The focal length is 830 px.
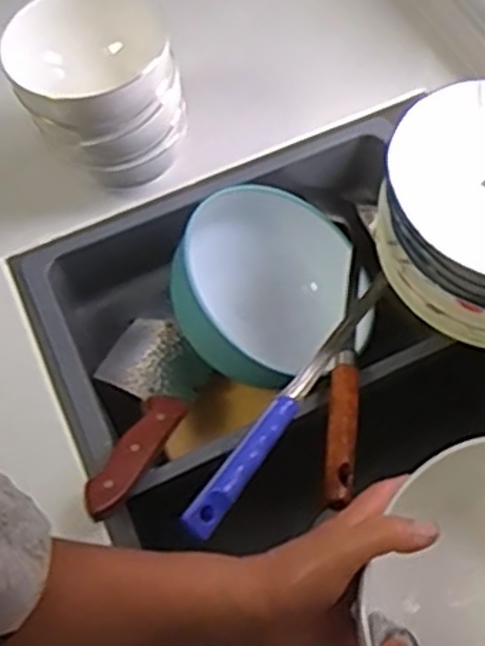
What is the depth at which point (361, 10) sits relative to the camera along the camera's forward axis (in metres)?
1.025

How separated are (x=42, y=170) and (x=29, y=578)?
0.550 metres

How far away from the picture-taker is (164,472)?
2.160 ft

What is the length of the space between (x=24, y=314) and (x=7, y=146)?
0.779 feet

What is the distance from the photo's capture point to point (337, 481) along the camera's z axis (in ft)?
1.942

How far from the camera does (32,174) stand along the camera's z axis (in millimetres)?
877

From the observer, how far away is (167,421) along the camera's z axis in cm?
68.0

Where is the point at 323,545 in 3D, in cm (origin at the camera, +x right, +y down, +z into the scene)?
(4.6, 12.4, 47.5)

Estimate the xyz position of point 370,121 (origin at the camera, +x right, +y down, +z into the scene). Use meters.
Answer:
(0.128, -0.201, 0.810)

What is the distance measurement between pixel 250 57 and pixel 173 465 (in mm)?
603

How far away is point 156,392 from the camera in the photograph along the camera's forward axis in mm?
716

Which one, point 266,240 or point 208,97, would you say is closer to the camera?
point 266,240

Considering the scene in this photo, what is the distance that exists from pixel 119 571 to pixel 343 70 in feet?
2.625

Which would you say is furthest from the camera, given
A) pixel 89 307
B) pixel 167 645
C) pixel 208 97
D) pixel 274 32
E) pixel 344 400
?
pixel 274 32

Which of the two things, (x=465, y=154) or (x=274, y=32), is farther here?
(x=274, y=32)

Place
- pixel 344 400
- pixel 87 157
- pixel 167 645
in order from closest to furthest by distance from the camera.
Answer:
pixel 167 645, pixel 344 400, pixel 87 157

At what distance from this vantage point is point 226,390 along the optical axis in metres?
0.743

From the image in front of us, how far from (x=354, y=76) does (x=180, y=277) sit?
0.530 metres

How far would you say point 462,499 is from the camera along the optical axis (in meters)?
0.570

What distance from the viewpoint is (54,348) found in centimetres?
75.1

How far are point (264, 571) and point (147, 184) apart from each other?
1.375ft

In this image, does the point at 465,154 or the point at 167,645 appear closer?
the point at 167,645

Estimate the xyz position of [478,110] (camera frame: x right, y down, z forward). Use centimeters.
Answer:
(19.4, -17.4, 65.9)
